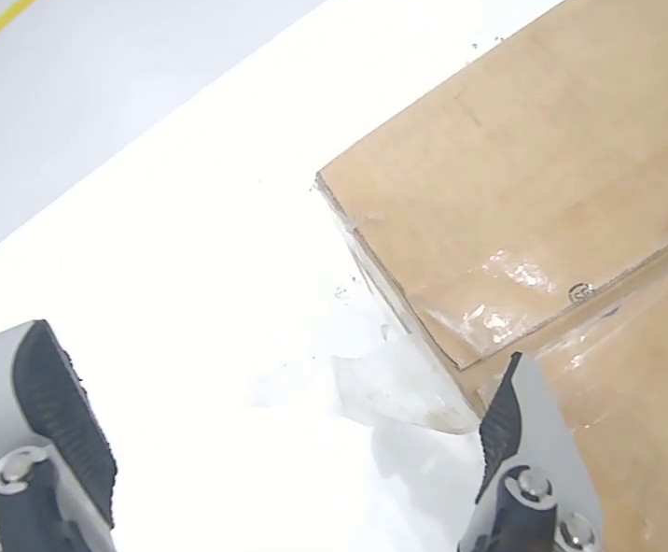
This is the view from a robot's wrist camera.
**Question:** Tell me the depth offset from the spot at (660, 103) to the spot at (160, 210). No need to be exact.
**Answer:** 25 cm

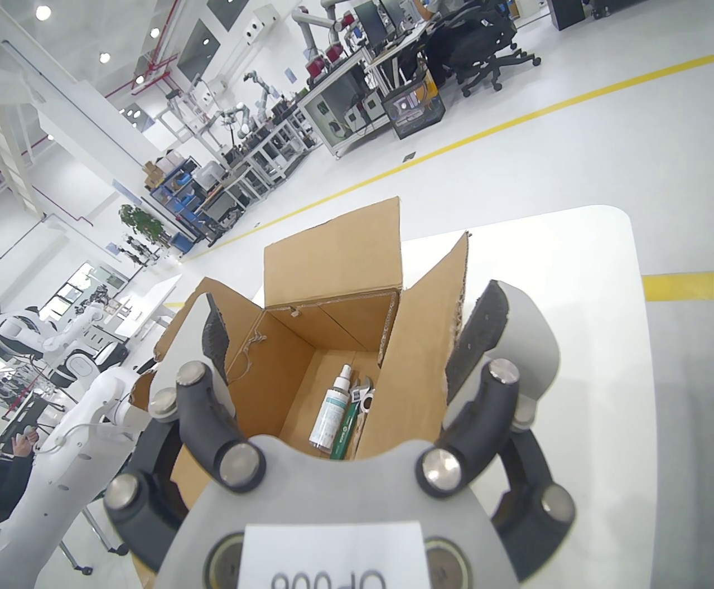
**Question:** Tell me the depth offset from the spot at (498, 138) to the spot at (332, 34). No need to be exact.
**Answer:** 135 cm

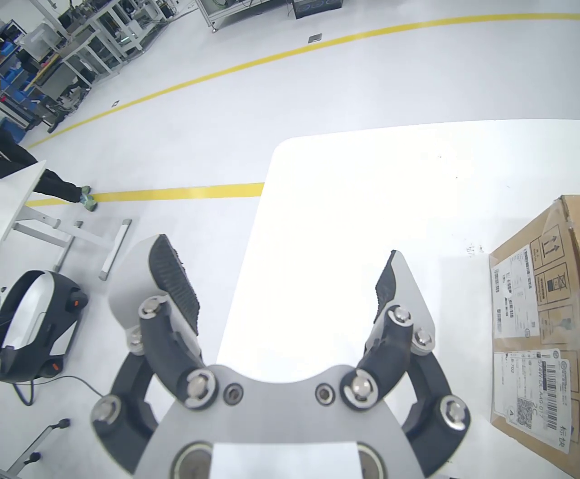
**Question:** Tell me the depth offset from the spot at (400, 26) to the spot at (210, 69). No need to be exact.
**Answer:** 68 cm

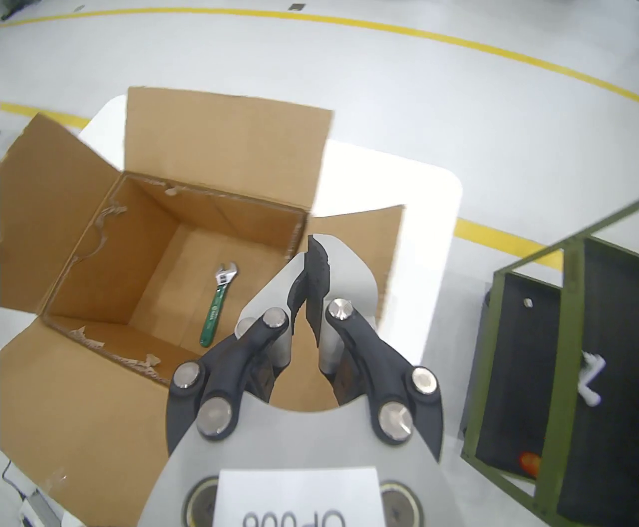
**Question:** Tell me the depth offset from the spot at (79, 286) to the spot at (548, 16). No need to be exact.
**Answer:** 127 cm

